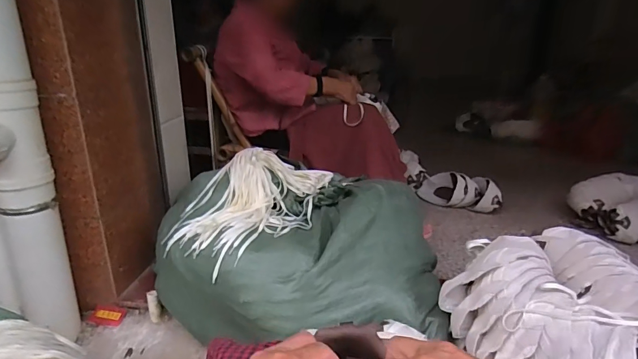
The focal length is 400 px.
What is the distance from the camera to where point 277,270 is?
804mm

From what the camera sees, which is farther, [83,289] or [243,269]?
[83,289]

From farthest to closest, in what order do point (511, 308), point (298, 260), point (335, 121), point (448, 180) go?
point (448, 180) > point (335, 121) > point (298, 260) > point (511, 308)

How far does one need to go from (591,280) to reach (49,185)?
113.4 cm

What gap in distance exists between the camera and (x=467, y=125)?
8.873ft

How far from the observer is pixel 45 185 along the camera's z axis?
2.913 feet

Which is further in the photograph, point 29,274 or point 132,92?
point 132,92

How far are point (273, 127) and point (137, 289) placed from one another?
651mm

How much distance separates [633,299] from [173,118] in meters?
1.31

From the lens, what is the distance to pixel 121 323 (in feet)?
3.40

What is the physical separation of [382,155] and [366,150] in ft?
0.18

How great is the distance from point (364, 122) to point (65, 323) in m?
1.02

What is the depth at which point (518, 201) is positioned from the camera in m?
1.60

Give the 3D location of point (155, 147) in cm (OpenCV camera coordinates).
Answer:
(-47.9, -9.4, 118.3)

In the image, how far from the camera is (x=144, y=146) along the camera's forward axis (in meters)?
1.19

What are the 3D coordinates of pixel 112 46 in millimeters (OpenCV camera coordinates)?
(-536, -345, 1048)

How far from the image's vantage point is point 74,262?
1.01m

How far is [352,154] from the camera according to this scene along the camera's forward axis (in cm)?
133.8

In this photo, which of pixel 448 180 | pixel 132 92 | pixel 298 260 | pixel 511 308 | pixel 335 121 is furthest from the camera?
pixel 448 180

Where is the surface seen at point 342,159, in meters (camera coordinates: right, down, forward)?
(0.078, -0.067, 1.344)

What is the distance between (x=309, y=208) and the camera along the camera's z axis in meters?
1.01

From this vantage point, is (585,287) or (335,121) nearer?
(585,287)

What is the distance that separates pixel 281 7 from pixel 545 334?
119.0 centimetres
